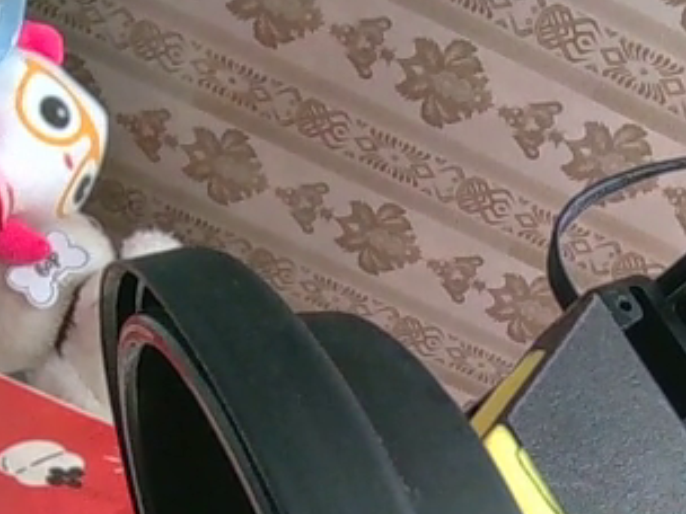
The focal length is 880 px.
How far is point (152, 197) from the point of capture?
76.7cm

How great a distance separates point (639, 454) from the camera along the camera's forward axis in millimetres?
123

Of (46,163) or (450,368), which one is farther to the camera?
(450,368)

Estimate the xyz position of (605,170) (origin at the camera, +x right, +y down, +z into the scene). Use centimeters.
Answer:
(19.4, -6.5, 63.6)

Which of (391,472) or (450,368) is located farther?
(450,368)

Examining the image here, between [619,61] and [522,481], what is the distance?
54.0 centimetres

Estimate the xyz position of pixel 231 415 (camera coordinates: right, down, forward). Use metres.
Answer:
(-0.009, 0.013, 0.072)

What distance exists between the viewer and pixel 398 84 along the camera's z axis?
0.656m

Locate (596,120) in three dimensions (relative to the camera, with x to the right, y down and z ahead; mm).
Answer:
(182, -98, 622)

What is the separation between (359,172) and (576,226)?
0.173 m

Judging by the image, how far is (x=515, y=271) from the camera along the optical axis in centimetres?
69.7

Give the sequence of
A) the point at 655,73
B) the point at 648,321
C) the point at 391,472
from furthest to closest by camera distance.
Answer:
the point at 655,73 > the point at 648,321 > the point at 391,472

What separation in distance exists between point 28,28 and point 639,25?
41.3 cm

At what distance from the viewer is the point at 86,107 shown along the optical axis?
64.6 centimetres

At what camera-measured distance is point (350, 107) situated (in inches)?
26.61

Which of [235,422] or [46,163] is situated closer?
[235,422]

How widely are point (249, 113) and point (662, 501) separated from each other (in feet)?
2.010

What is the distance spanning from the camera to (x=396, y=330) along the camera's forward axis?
75.6 cm

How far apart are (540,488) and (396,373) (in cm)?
3.9

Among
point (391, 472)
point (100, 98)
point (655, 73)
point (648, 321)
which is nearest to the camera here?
point (391, 472)

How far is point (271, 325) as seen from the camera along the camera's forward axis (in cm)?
8.1

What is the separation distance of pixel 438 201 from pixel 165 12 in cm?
24.3

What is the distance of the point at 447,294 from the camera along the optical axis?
2.377 feet
